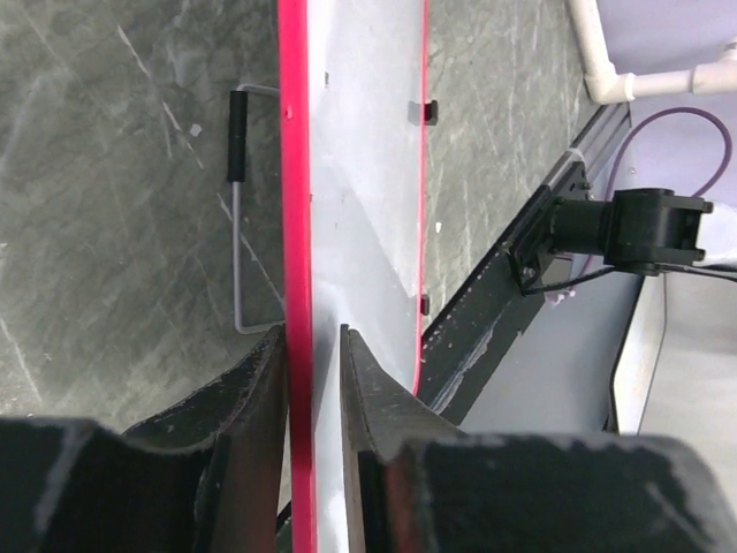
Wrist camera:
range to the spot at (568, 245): 23.2 in
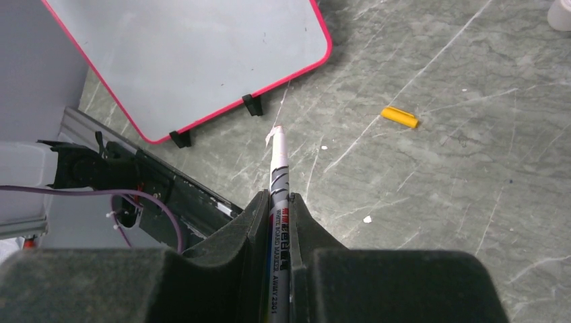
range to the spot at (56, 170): 16.1 in
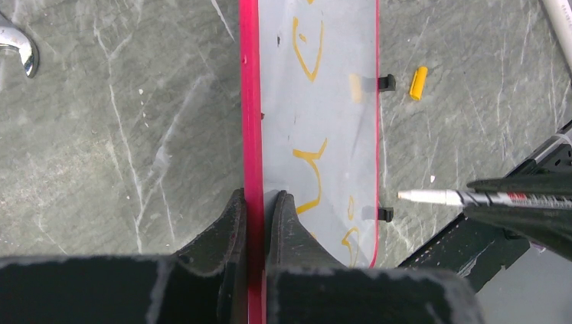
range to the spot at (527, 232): 7.7 in
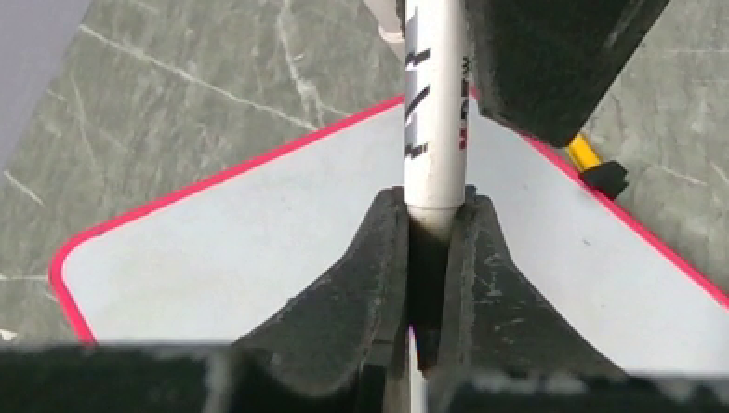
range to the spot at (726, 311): 16.3 in
